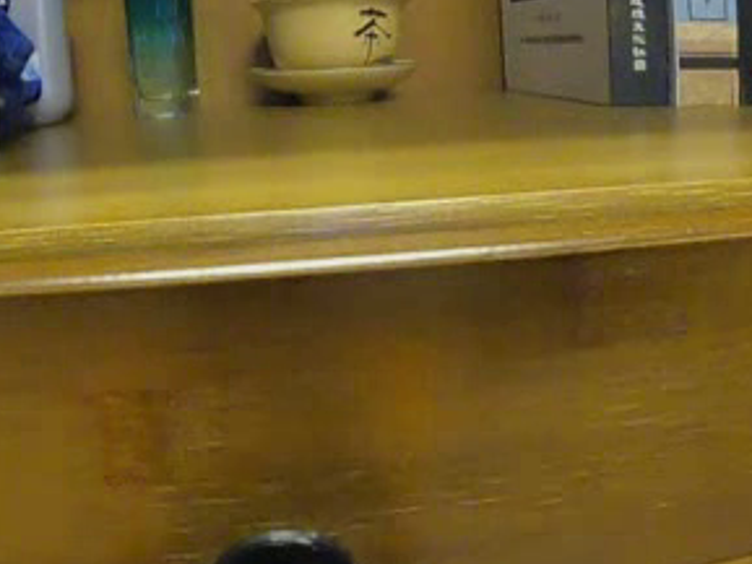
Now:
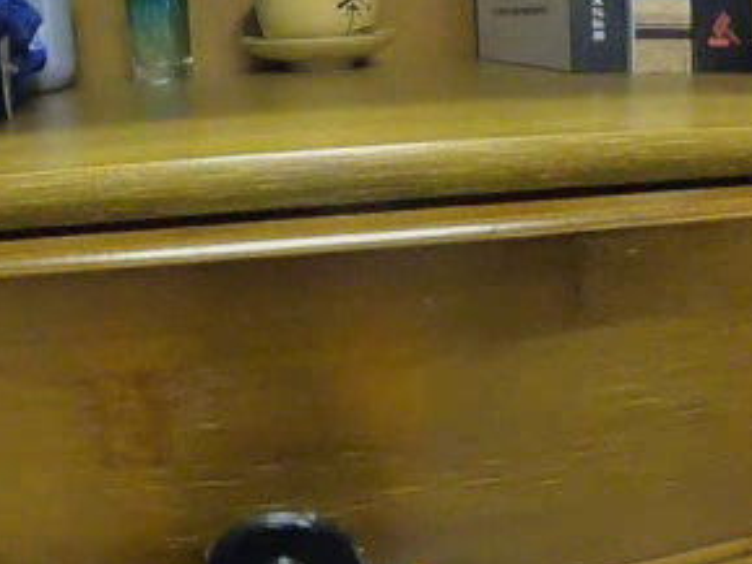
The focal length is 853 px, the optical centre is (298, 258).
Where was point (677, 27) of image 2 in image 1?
[724, 55]
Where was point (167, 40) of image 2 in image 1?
[172, 70]
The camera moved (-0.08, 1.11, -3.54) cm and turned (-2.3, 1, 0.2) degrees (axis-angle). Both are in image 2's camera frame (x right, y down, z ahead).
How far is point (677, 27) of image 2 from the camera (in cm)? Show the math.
Same point in image 1: (724, 55)
Lens distortion: too large to triangulate
Estimated depth ≈ 37.6 cm
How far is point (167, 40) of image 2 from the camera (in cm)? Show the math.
Same point in image 1: (172, 70)
Lens distortion: too large to triangulate
Estimated depth ≈ 46.9 cm
